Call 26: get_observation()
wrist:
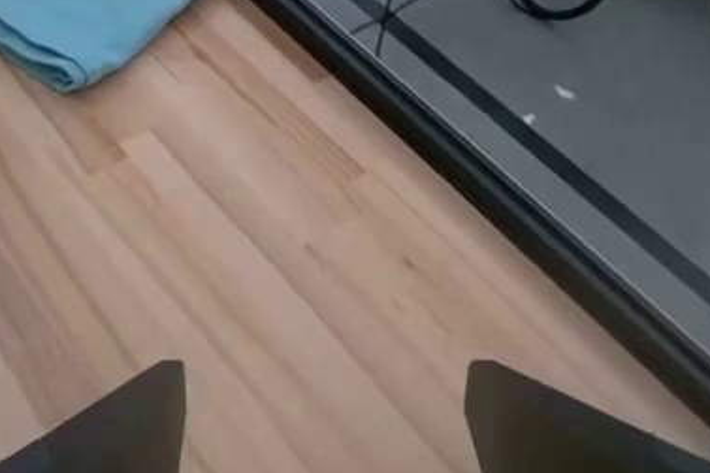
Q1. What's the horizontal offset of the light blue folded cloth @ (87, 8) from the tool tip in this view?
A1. left: 5.5 in

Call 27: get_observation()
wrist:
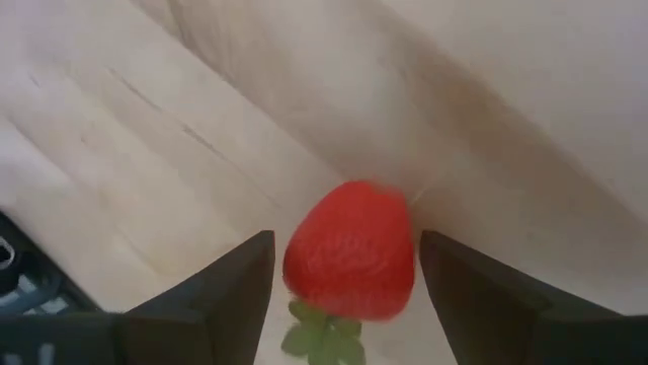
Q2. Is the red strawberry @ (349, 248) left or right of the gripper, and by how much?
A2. left: 0.1 in

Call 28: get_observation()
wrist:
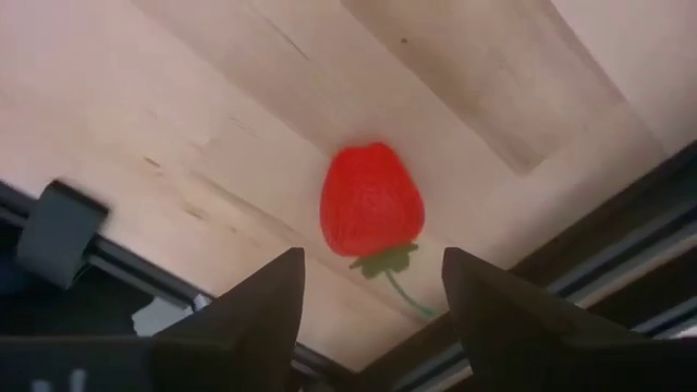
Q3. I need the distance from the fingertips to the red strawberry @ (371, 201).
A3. 0.8 in

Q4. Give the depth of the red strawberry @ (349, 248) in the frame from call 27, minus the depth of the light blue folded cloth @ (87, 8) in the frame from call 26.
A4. -12.5 in

